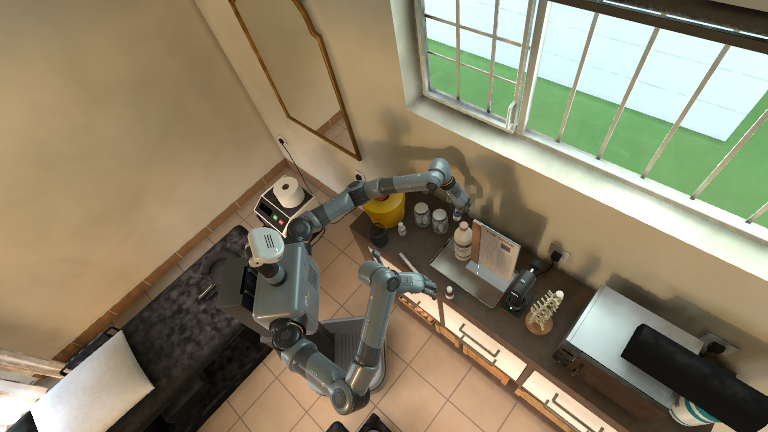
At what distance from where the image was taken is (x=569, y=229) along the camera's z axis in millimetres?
1375

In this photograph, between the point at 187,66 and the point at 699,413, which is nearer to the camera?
the point at 699,413

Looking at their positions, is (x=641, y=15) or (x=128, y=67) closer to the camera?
(x=641, y=15)

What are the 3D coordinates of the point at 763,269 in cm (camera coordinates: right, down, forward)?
(99.0, 14.0, 99.1)

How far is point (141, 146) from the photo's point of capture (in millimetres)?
2430

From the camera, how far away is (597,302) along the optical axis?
1.303 metres

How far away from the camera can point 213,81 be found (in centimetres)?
256.7

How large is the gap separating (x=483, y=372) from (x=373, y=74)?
173.8cm

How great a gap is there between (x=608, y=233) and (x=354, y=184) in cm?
93.4

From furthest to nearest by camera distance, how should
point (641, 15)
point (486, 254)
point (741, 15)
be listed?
point (486, 254), point (641, 15), point (741, 15)

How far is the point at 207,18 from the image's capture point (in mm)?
2304

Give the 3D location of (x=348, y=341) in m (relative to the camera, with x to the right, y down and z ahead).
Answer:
(-0.211, 0.745, 2.253)

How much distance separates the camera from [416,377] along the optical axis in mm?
2318

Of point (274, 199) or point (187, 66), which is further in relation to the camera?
point (187, 66)

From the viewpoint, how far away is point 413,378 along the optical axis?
2.318m

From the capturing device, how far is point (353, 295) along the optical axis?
2.676m

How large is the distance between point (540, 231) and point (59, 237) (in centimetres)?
274.8

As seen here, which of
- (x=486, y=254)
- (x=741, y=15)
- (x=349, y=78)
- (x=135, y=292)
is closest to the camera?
(x=741, y=15)

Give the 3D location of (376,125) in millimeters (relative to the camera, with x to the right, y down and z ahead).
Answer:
(-36, -431, 1810)

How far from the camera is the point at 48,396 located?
1.883 m

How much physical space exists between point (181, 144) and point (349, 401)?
229.1 cm

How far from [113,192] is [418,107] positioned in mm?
2108

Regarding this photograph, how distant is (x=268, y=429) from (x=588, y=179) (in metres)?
2.237
